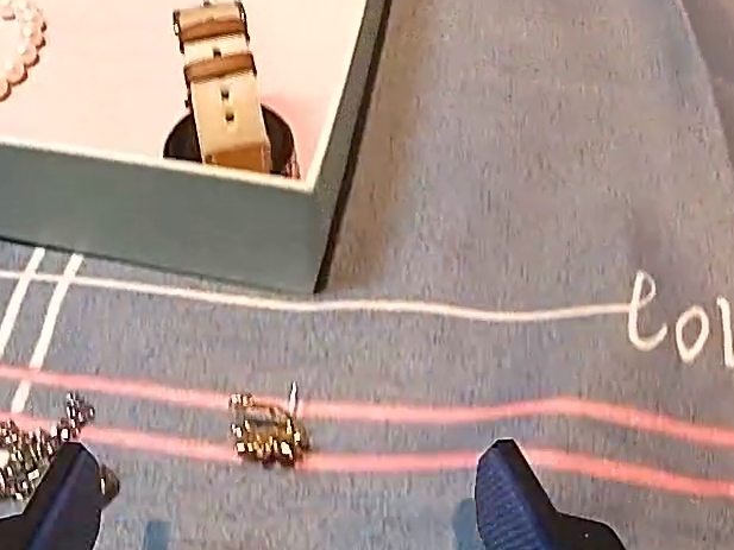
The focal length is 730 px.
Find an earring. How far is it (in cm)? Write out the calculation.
Pixel: (269, 429)
Opposite edges: (232, 435), (303, 425)
Size in pixels = √((303 - 232)² + (435 - 425)²) = 72 px
Actual size ≈ 1.8 cm
Depth = focal length × actual size / size in pixels = 730 × 1.8 / 72 = 18.2 cm
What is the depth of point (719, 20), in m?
0.245
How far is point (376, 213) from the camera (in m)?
0.212
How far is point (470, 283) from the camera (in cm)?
19.5
